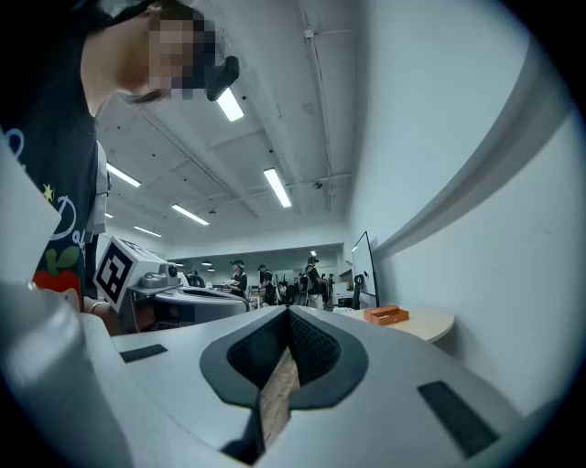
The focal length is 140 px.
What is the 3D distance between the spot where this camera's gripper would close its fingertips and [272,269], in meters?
5.425

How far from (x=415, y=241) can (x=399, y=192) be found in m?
0.510

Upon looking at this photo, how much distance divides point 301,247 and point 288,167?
2.335 metres

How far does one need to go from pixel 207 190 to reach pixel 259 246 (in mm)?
2301

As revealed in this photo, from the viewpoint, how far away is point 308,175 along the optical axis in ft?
9.721

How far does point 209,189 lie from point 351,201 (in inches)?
146.24

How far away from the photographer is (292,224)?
4.366 m

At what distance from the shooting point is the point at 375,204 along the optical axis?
5.451 feet

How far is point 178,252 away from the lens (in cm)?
515.8

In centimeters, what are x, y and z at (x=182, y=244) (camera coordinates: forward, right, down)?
(520.7, -482.5, 42.8)

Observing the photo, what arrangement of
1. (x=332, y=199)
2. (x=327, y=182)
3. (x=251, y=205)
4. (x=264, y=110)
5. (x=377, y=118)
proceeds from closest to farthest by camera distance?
(x=377, y=118) → (x=264, y=110) → (x=327, y=182) → (x=332, y=199) → (x=251, y=205)

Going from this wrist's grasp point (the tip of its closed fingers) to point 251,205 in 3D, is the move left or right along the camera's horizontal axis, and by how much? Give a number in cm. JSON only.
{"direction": "left", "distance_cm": 120.8}

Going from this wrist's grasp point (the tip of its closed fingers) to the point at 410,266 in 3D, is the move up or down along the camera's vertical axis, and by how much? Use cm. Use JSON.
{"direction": "down", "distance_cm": 28.3}

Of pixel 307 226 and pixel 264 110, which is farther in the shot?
pixel 307 226

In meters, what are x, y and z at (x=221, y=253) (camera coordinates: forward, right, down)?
(4.646, -2.535, 0.678)

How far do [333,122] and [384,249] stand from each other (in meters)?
2.049

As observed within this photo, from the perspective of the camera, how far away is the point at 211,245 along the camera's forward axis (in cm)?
483.0

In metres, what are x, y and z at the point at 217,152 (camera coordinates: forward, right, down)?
(2.279, -1.447, -1.618)

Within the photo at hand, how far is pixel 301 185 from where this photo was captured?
3.122 m

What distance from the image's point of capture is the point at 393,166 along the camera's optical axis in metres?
1.052

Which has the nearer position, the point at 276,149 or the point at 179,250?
the point at 276,149

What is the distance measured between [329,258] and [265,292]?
3308 mm

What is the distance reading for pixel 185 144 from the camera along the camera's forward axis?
1944 mm

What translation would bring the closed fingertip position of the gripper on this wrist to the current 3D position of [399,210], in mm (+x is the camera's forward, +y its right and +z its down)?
(989, 1017, -280)

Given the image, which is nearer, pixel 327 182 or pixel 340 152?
pixel 340 152

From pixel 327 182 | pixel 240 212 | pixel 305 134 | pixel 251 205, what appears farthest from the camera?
pixel 240 212

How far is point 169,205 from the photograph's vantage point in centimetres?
379.9
